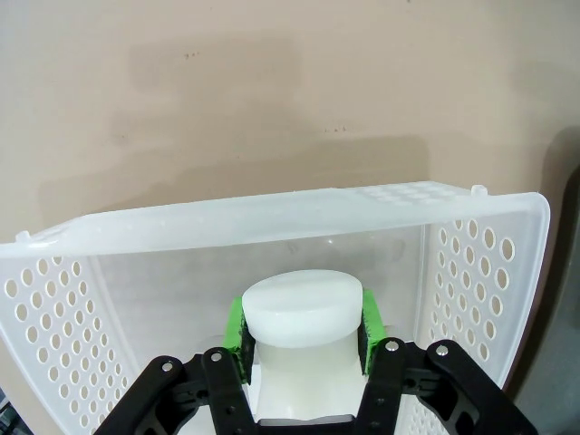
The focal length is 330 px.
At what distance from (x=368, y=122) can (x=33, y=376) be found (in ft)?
0.640

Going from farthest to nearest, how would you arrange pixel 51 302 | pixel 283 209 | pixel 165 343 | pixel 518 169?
pixel 165 343
pixel 518 169
pixel 51 302
pixel 283 209

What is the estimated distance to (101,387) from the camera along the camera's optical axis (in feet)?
0.506

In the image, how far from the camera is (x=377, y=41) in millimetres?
130

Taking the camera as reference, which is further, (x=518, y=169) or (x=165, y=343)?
(x=165, y=343)

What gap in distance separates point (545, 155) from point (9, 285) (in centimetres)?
28.0

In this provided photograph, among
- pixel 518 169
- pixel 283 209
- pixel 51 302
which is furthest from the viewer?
pixel 518 169

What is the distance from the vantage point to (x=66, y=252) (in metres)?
0.084

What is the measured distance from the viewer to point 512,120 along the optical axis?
141 millimetres

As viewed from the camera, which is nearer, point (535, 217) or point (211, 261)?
point (535, 217)

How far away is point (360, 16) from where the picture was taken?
0.416 feet

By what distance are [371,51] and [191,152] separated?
0.310ft

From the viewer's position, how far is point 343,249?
0.163 m

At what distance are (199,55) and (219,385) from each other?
0.434 ft

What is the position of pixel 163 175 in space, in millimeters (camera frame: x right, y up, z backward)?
(-60, 22, -149)

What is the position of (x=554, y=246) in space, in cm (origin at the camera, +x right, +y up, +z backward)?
(17.5, -1.7, -16.7)

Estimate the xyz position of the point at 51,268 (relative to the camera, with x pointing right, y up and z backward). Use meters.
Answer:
(-0.117, -0.023, -0.131)

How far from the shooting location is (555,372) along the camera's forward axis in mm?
201

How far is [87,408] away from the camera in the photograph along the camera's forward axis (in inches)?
5.36

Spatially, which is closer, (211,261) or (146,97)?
(146,97)

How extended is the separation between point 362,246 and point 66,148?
16.3cm

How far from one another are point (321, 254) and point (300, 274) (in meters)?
0.027

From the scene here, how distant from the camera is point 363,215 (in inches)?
3.10
